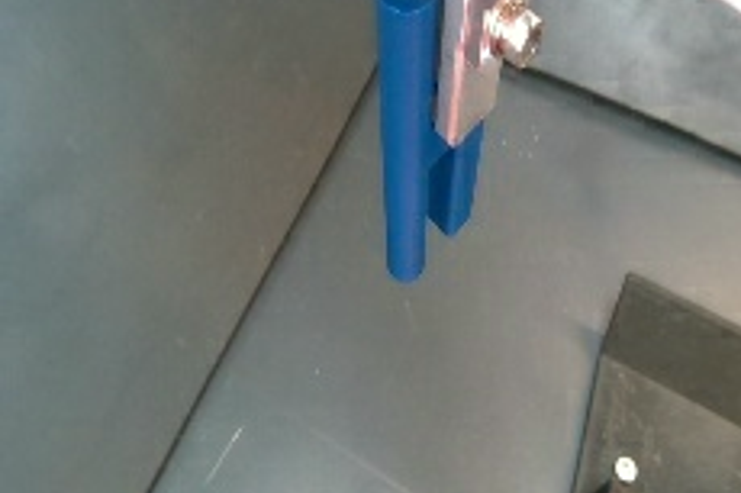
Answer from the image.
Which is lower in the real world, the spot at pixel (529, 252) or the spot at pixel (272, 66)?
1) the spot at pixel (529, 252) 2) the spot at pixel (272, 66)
1
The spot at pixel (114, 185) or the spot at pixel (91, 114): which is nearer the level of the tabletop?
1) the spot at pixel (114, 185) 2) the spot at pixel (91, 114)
1
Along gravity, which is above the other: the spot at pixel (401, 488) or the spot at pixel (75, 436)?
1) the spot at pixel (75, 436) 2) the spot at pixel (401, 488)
1
